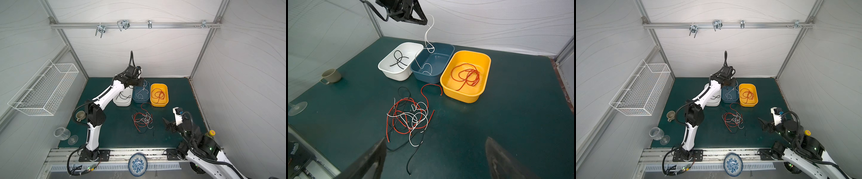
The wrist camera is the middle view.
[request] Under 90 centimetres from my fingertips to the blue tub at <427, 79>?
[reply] yes
